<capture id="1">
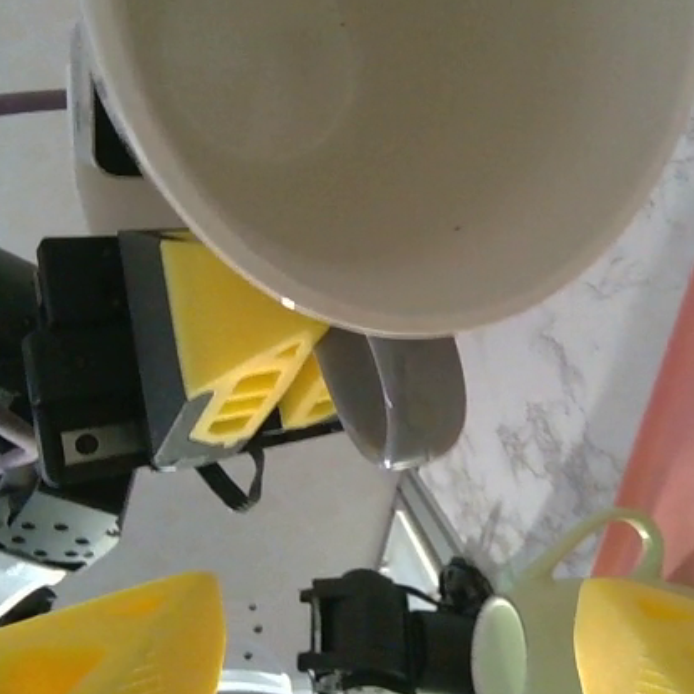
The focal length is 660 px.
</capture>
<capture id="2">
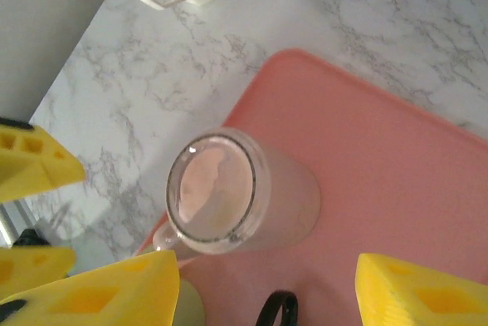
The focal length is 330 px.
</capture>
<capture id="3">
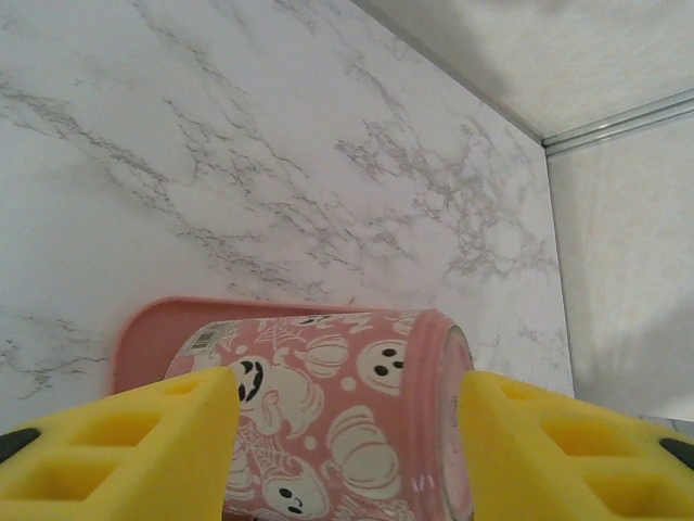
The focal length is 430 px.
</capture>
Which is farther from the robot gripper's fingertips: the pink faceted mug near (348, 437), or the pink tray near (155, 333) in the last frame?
The pink tray.
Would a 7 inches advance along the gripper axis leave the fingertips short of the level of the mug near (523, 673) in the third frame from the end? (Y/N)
N.
